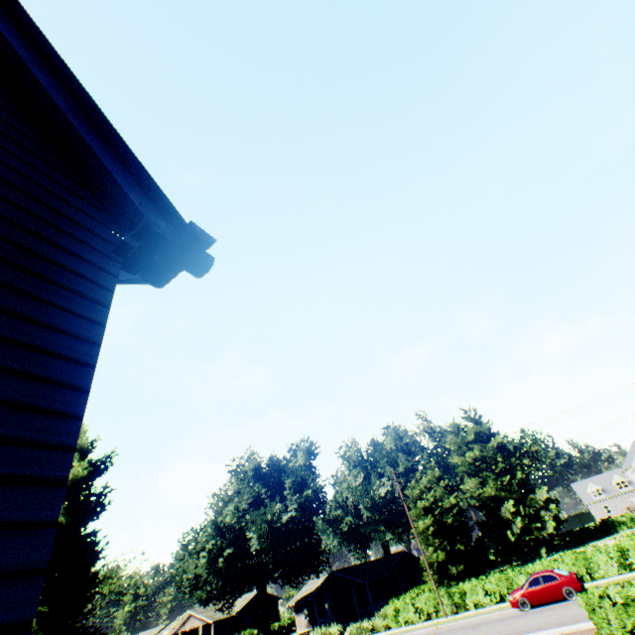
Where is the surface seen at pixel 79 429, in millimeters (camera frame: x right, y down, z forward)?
(-1266, 595, 1691)

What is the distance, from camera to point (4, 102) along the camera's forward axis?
2465mm

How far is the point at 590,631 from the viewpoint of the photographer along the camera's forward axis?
12.7 m

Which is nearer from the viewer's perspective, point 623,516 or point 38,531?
point 38,531

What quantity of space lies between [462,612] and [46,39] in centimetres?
3885

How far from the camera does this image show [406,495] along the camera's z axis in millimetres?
61031

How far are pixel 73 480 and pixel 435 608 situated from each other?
30557mm

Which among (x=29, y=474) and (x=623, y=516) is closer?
(x=29, y=474)

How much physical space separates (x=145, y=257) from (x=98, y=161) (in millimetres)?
757

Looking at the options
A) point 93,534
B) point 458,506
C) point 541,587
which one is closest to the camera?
point 93,534

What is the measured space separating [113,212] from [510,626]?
94.7 feet

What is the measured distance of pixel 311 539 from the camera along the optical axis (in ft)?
133

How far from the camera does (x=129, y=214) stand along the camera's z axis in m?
2.49

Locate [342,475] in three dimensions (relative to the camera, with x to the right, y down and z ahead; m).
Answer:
(5.67, 35.45, 71.12)

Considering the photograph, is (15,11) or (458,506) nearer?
(15,11)

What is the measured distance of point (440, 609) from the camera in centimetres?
2753

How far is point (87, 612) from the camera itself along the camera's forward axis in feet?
54.8

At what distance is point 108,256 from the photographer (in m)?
2.50

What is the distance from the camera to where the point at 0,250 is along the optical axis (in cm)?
185

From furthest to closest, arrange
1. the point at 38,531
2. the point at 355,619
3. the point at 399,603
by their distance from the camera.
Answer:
the point at 355,619, the point at 399,603, the point at 38,531

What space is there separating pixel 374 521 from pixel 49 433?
68.6 metres

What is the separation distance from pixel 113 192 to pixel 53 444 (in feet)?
6.04

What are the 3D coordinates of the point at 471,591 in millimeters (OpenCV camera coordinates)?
(12991, 23100, 26734)
